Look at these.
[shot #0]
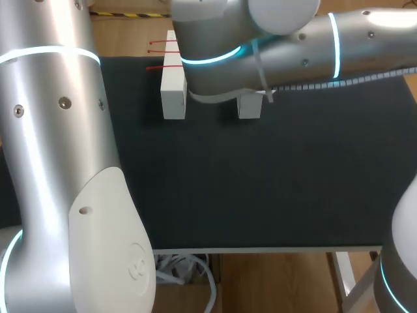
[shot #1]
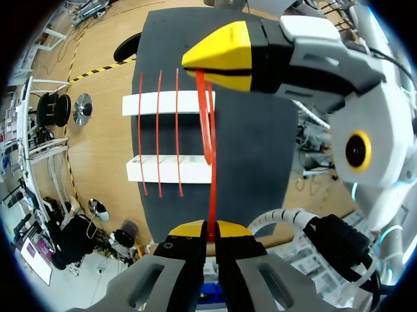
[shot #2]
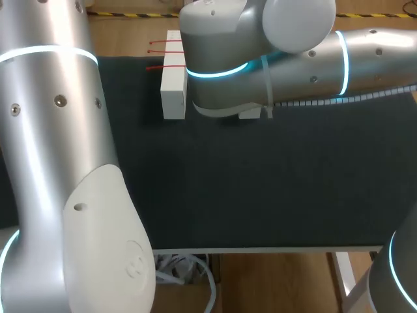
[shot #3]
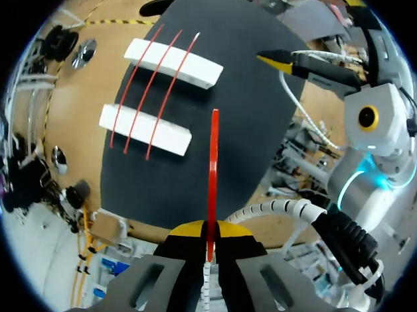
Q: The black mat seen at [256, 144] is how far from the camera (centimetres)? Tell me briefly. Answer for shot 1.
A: That's 54.0 centimetres.
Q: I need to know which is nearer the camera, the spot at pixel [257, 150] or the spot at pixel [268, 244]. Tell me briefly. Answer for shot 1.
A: the spot at pixel [257, 150]
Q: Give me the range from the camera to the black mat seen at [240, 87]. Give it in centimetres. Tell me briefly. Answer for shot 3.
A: 46.6 centimetres from the camera.
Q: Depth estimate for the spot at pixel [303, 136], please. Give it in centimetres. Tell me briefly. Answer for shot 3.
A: It's about 112.6 centimetres away.
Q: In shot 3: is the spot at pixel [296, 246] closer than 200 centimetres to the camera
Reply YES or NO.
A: NO.
